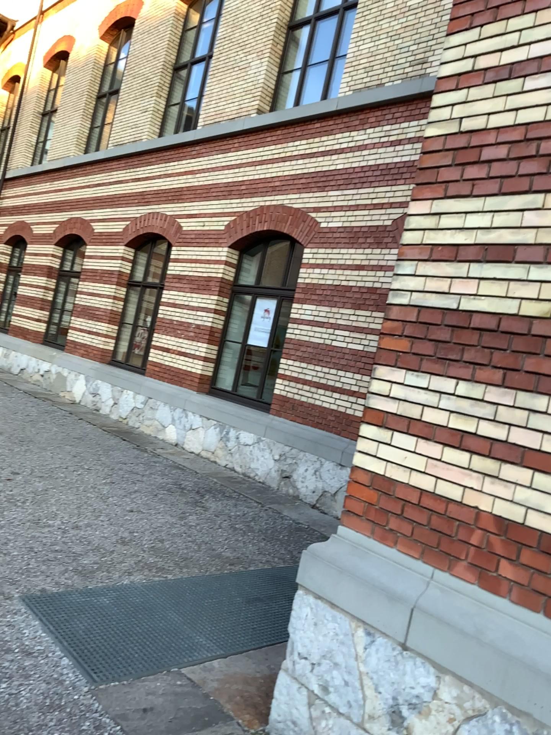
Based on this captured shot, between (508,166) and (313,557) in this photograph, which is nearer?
(508,166)

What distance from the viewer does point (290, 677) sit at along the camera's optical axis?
2.78 metres

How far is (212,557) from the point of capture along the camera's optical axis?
192 inches

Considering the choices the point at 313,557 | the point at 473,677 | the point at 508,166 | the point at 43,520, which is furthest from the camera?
the point at 43,520

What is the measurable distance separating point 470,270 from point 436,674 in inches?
63.3

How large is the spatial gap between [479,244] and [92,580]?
3.24 meters

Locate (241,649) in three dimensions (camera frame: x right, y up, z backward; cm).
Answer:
(-19, -168, -352)

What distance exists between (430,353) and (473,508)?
2.21ft

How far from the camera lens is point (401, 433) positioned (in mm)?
2684

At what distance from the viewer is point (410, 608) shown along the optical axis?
2.42 meters

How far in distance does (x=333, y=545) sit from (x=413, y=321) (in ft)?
3.59

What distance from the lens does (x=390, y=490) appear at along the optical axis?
2688 millimetres

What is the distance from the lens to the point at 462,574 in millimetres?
2391

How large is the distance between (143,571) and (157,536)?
49 cm

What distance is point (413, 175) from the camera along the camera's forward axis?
9.45 ft

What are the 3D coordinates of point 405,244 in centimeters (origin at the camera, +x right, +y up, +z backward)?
(61, 54, -286)

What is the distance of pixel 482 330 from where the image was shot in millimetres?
2473

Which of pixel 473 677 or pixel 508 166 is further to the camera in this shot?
pixel 508 166

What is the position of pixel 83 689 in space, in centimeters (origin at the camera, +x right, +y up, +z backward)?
(-90, -155, -285)

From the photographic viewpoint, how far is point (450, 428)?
2.51m

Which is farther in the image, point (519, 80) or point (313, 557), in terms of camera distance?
point (313, 557)

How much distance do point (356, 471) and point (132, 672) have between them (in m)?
1.53

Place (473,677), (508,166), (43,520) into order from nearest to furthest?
(473,677), (508,166), (43,520)
